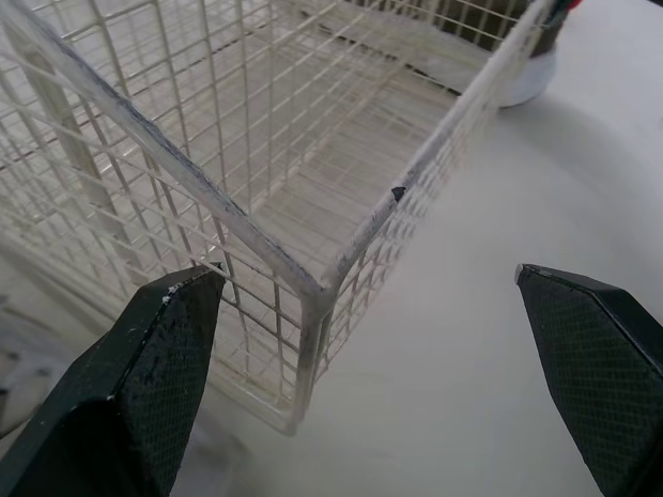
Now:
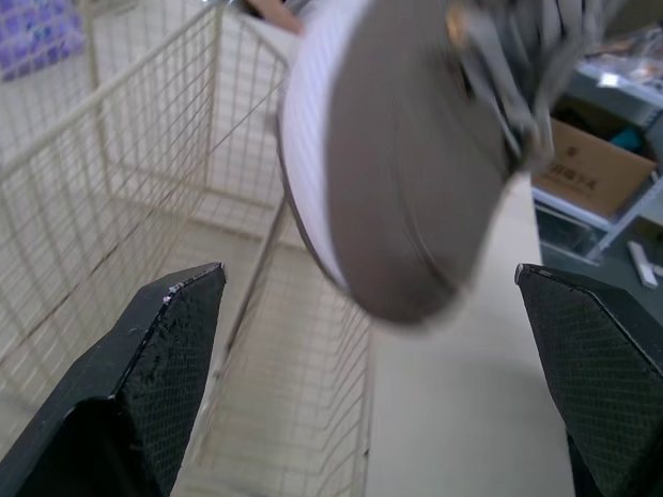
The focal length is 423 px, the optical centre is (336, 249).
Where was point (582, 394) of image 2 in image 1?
on the gripper
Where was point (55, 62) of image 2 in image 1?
out of view
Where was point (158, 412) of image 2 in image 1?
on the gripper
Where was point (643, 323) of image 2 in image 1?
on the gripper
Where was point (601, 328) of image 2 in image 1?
on the gripper
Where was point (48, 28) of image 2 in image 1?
out of view
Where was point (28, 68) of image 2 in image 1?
out of view
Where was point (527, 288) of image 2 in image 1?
on the gripper
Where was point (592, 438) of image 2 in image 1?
on the gripper
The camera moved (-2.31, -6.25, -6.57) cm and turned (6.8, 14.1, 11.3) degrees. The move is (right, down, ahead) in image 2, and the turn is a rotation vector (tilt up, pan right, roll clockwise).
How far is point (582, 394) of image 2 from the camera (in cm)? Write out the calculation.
In image 1: it moves with the camera, so can't triangulate
Depth by eye: about 7.7 cm
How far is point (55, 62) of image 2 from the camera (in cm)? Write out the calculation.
In image 1: out of view, so can't triangulate
Depth by eye: about 47.0 cm
